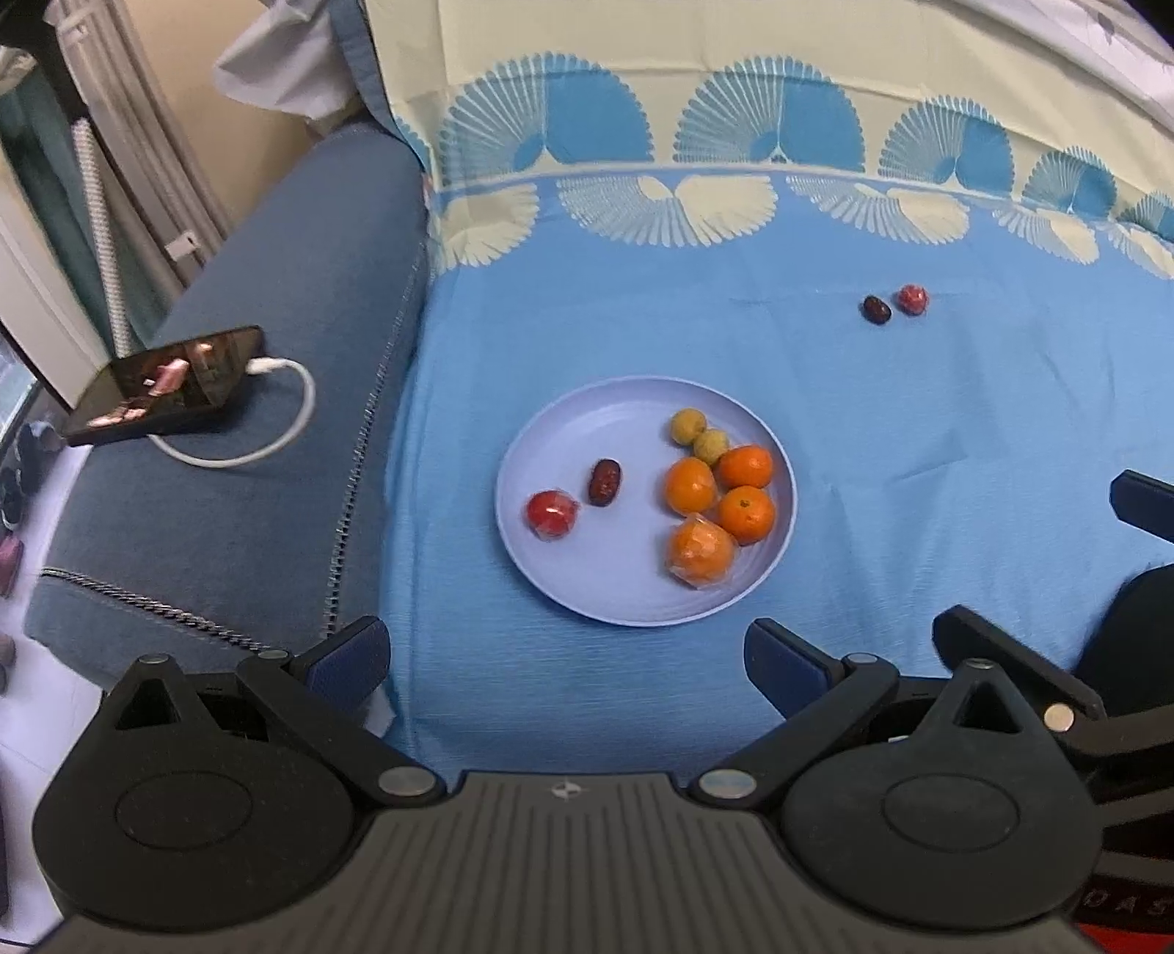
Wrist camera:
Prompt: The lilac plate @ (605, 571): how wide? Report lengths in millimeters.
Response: 200

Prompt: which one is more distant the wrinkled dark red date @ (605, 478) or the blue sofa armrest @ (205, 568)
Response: wrinkled dark red date

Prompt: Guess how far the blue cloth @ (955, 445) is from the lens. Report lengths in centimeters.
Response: 36.2

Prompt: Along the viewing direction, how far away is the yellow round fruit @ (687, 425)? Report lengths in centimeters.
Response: 38.7

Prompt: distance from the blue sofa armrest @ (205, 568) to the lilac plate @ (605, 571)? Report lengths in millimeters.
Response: 241

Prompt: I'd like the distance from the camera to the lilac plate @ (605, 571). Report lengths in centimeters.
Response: 35.0

